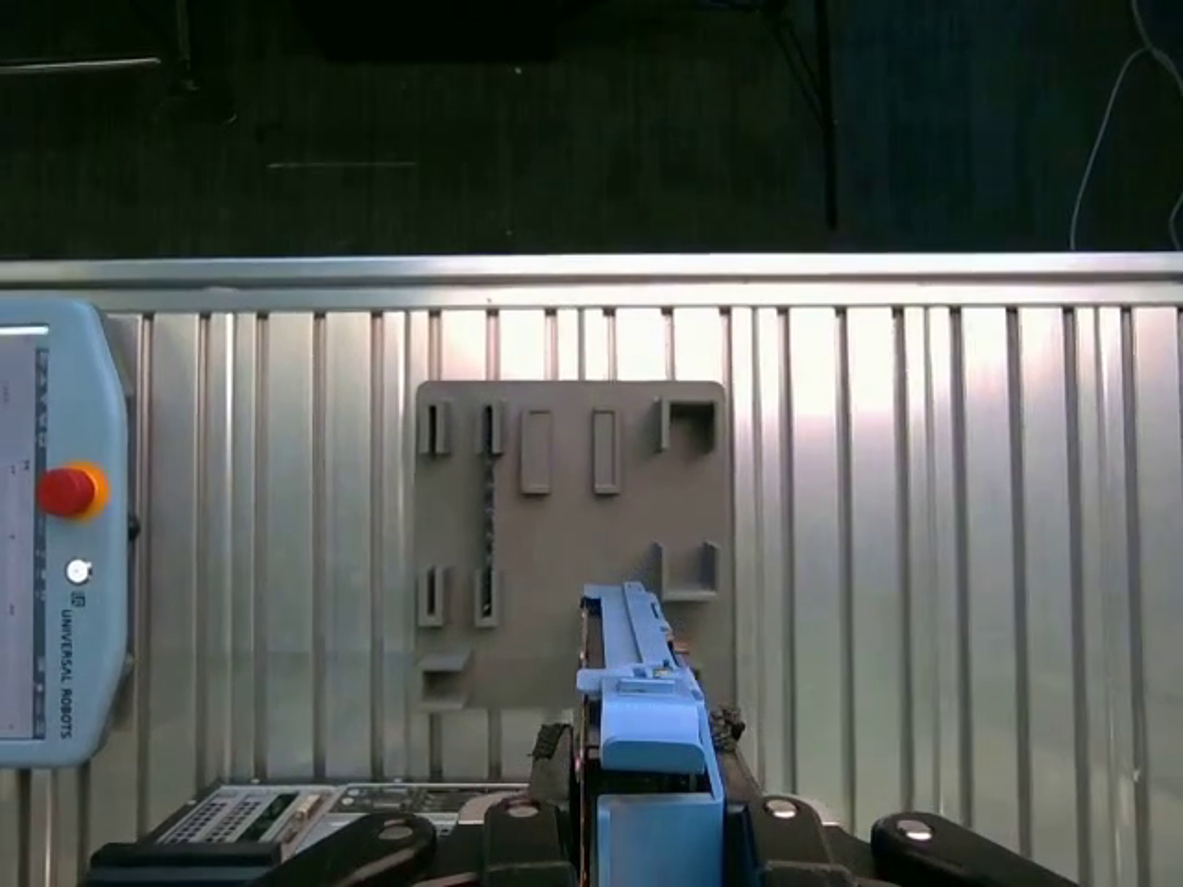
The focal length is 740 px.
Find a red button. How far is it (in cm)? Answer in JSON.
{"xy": [67, 490], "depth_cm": 43.2}
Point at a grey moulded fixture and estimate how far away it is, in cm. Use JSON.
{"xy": [575, 527], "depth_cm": 48.5}
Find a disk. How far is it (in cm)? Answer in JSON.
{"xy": [647, 710], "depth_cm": 13.6}
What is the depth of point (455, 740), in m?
0.488
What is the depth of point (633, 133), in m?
1.308
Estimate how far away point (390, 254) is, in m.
1.303
